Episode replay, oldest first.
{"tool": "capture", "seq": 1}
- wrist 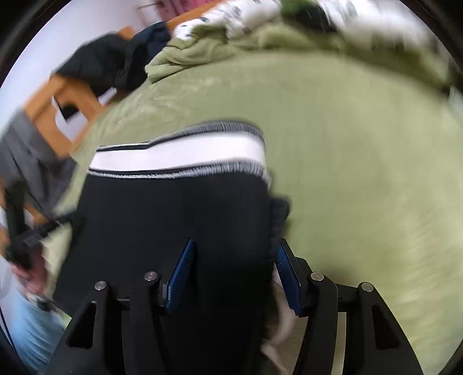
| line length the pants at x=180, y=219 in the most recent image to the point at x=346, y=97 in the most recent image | 0.311 m |
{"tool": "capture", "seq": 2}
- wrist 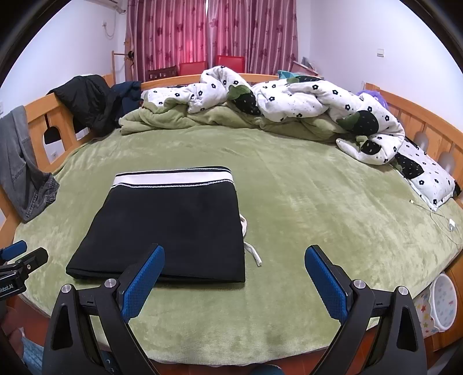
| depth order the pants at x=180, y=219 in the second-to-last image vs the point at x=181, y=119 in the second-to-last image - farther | the point at x=181, y=119 in the second-to-last image |
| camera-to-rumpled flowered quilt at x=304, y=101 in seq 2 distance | 0.624 m |
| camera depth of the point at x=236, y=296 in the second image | 0.242 m |
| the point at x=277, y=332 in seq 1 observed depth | 0.099 m |
